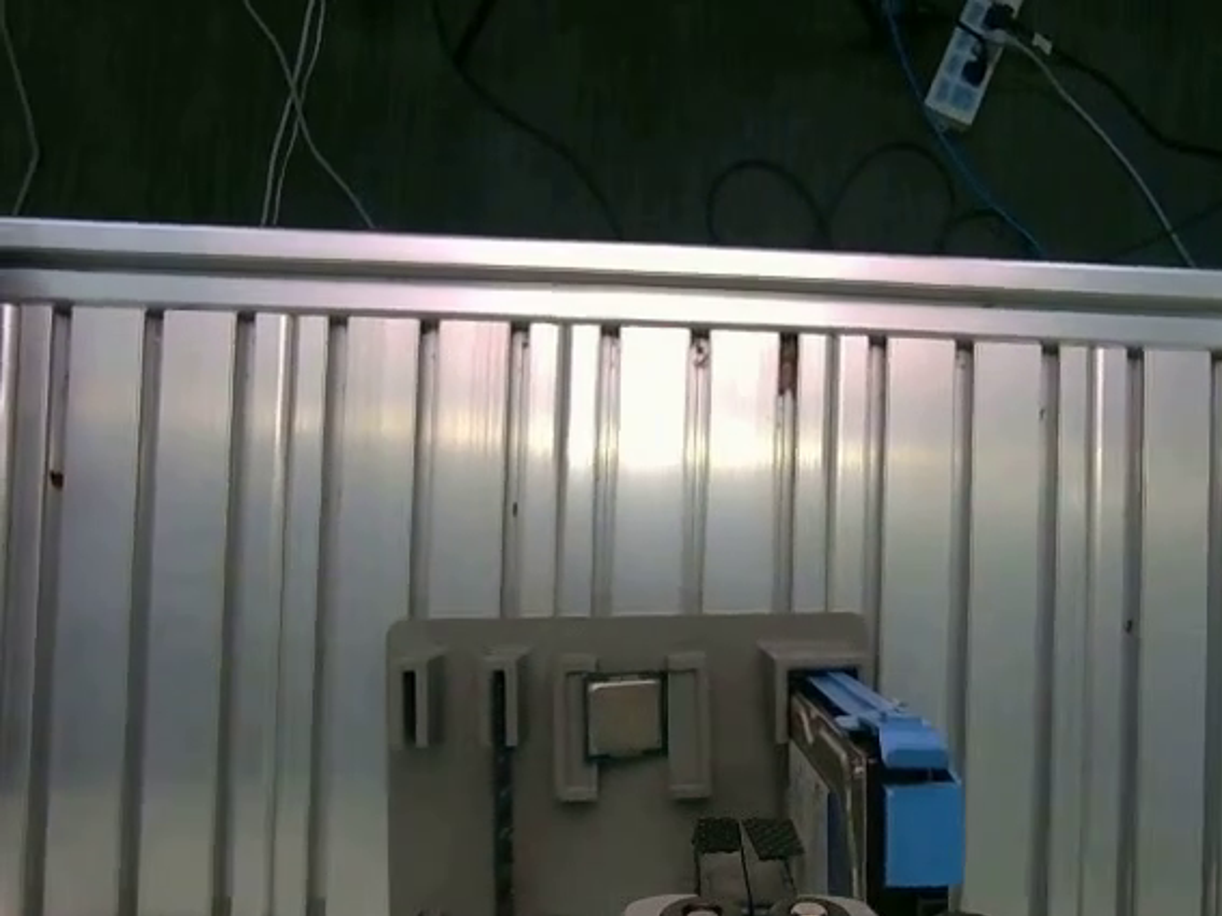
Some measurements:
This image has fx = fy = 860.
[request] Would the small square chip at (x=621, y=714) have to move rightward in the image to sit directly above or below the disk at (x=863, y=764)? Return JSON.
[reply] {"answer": "yes"}
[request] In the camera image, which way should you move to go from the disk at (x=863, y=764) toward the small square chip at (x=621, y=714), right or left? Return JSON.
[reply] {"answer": "left"}
